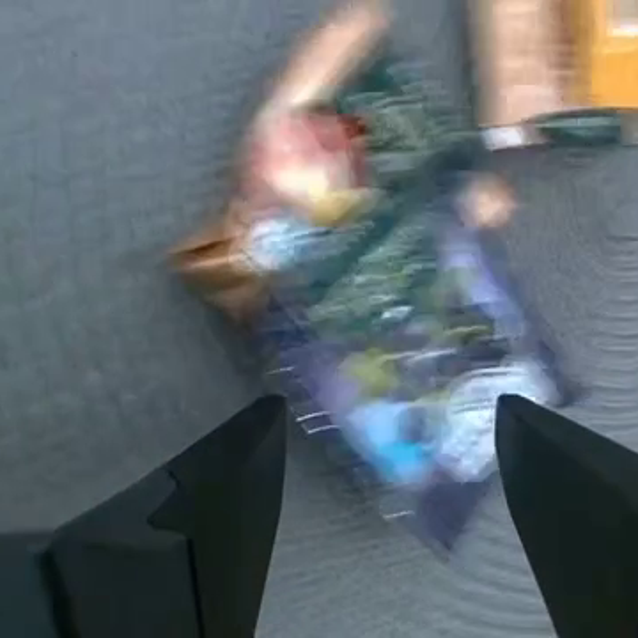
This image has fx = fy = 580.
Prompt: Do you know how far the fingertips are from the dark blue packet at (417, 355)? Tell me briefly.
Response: Straight-line range from the fingertips to the dark blue packet at (417, 355): 1.0 in.

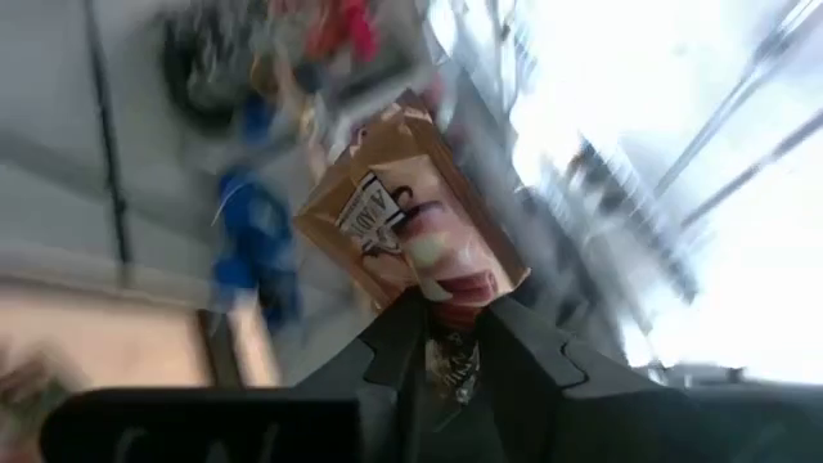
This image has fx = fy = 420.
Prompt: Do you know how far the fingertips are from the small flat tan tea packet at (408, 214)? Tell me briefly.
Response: Straight-line range from the fingertips to the small flat tan tea packet at (408, 214): 1.2 in.

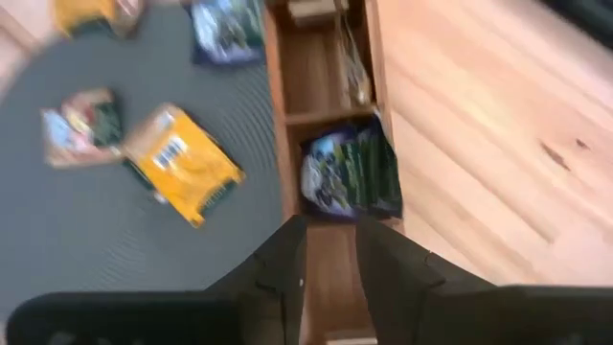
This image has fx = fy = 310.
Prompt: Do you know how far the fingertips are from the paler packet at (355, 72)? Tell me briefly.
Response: Straight-line range from the fingertips to the paler packet at (355, 72): 5.9 in.

